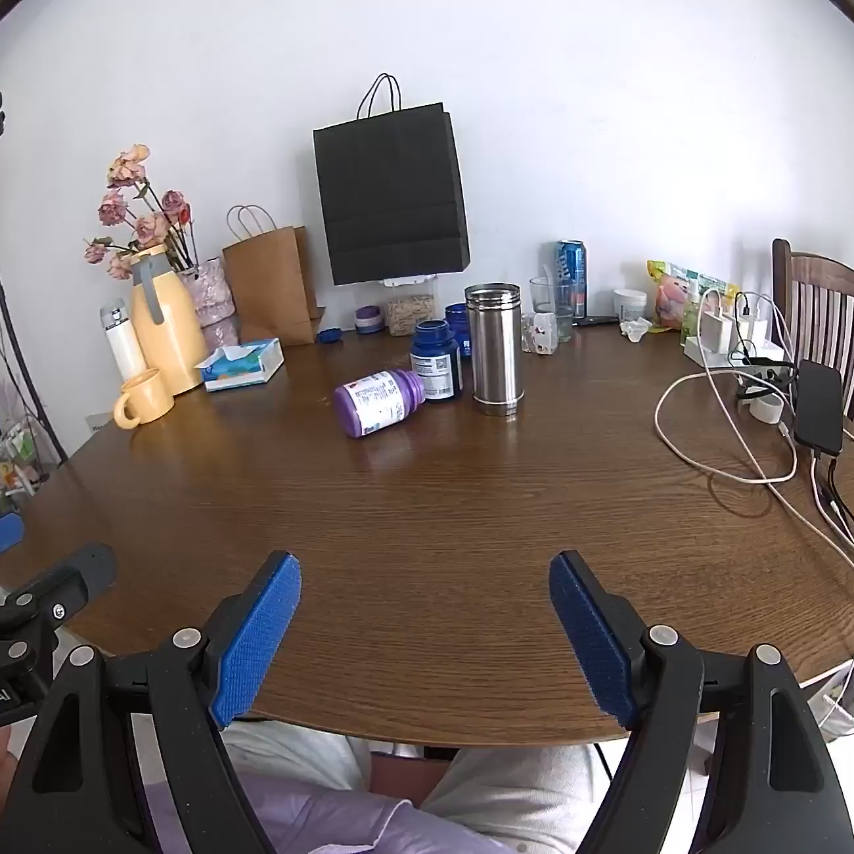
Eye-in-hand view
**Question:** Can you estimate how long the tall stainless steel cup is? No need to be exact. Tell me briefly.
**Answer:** Looks like 15 centimeters.

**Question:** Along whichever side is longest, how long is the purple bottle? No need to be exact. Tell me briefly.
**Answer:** 11 centimeters.

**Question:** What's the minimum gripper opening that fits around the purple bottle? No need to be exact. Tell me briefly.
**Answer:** About 6 centimeters, judging by the image.

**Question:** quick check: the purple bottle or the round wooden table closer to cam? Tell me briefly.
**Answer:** The round wooden table is closer.

